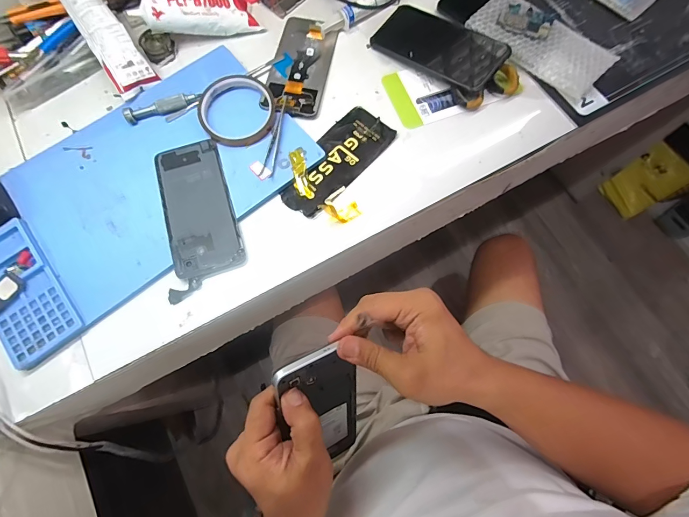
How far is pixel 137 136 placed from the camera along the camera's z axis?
0.43 meters

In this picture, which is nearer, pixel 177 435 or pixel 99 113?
pixel 99 113

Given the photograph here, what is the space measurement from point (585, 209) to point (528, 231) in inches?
7.89

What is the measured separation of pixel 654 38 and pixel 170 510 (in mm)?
1515

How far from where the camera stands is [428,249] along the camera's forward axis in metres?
1.17

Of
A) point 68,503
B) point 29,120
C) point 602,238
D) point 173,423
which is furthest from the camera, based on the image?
point 602,238

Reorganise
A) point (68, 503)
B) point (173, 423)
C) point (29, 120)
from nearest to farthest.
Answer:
point (68, 503) → point (29, 120) → point (173, 423)

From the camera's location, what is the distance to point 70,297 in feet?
1.19

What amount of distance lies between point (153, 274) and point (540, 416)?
39.3cm

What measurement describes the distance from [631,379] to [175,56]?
1.40 meters

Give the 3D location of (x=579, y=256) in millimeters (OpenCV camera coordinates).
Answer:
(783, -5, 1182)

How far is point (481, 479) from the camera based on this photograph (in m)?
0.30

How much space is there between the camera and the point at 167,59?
1.540 ft

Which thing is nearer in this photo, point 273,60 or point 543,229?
point 273,60

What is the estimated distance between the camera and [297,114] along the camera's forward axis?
0.43 m

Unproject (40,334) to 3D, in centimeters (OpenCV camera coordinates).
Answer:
(-30.1, 7.6, 34.9)

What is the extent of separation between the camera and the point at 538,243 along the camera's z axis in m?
1.22

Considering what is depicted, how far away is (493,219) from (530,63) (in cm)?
81.9

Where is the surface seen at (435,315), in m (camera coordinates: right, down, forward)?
(0.071, 0.045, 0.276)

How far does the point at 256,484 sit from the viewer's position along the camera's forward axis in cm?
26.7

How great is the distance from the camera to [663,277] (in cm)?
116.0

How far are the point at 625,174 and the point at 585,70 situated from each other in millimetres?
1020

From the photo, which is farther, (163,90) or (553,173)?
(553,173)
